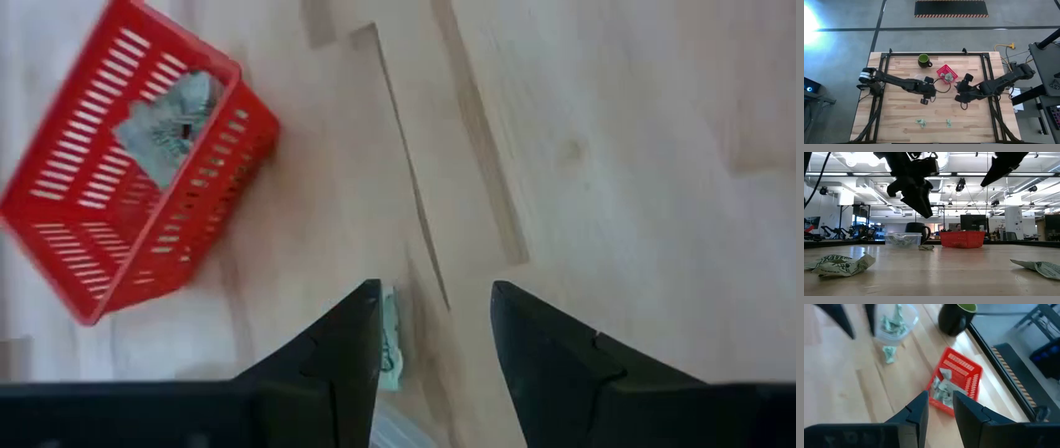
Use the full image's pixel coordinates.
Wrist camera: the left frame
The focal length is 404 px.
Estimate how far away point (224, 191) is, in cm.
22.9
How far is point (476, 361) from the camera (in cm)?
19.2
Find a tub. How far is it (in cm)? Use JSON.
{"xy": [131, 212], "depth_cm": 27.3}
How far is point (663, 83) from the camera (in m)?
0.179
